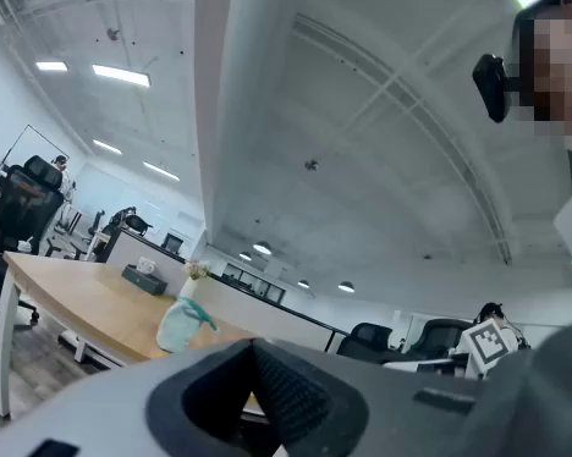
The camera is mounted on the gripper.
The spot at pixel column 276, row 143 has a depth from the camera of 326.1 cm.
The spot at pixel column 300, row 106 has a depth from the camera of 255.6 cm.
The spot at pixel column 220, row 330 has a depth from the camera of 84.1 cm.
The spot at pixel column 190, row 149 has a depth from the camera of 373.9 cm.
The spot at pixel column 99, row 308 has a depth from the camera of 34.9 cm.
